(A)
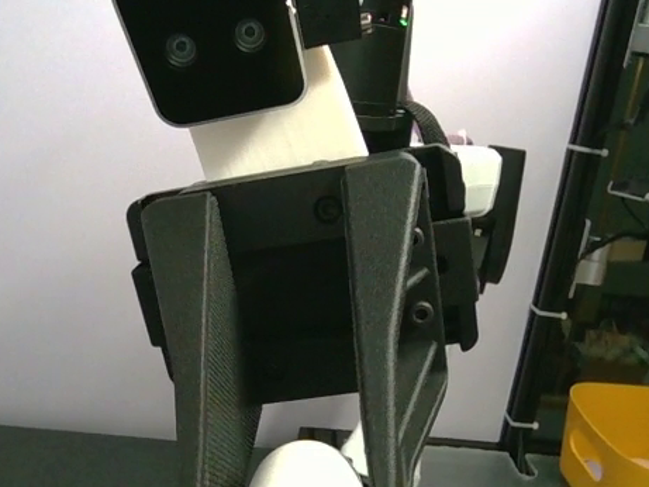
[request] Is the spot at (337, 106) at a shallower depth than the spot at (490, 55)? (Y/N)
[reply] Y
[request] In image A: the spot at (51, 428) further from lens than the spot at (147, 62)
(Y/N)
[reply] Y
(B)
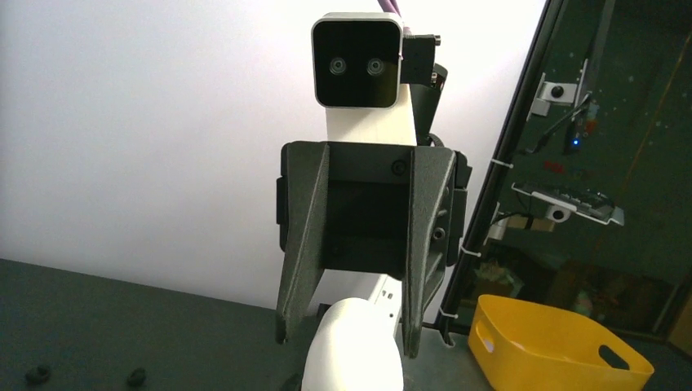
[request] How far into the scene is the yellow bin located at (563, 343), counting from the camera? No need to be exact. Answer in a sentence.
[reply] It's 82 cm away.
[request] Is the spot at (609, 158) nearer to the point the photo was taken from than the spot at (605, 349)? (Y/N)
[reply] N
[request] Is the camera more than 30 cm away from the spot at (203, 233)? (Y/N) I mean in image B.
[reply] Y
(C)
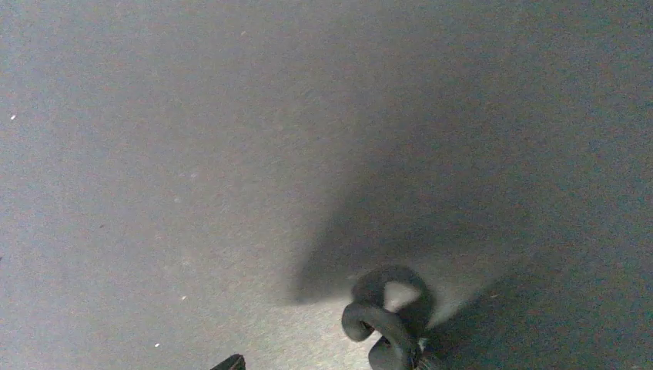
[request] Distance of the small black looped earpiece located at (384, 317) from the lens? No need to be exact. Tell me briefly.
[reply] Estimated at 11 cm.
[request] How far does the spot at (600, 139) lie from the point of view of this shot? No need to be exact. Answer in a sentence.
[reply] The spot at (600, 139) sits about 8 cm away.
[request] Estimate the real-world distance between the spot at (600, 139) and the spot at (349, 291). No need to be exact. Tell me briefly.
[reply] Looks like 9 cm.
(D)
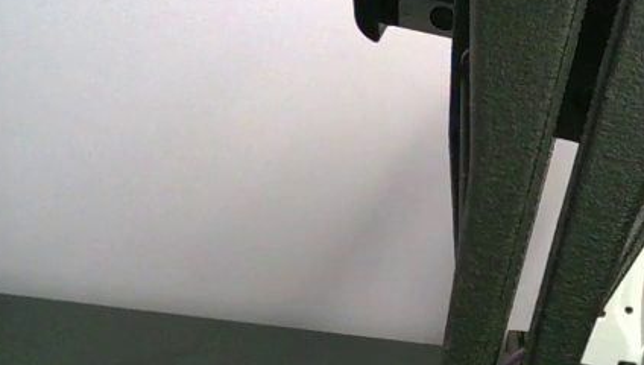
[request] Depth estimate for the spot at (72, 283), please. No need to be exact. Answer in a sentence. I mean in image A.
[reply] The camera is 76 cm from the spot at (72, 283).
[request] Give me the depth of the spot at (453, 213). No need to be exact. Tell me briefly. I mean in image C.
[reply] Roughly 10 cm from the viewpoint.
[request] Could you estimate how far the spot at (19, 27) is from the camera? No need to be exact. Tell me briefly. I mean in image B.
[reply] 64 cm from the camera.
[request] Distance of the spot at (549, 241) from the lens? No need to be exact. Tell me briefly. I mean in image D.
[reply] Around 75 cm.
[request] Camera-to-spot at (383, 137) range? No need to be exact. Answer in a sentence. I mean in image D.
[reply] That's 77 cm.
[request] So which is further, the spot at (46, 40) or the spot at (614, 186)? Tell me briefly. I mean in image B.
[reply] Farther: the spot at (614, 186)
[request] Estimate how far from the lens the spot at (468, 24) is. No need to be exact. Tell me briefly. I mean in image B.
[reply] Estimated at 68 cm.
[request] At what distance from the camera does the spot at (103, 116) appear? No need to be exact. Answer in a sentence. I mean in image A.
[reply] The spot at (103, 116) sits about 72 cm away.
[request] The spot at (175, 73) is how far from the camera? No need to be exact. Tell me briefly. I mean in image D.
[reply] Roughly 81 cm.
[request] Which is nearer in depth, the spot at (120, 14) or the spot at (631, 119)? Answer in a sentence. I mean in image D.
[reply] The spot at (631, 119) is the nearer one.
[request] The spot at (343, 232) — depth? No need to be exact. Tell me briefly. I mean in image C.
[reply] Somewhere near 12 cm.
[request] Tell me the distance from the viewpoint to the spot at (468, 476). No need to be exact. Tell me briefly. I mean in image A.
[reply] Depth: 77 cm.
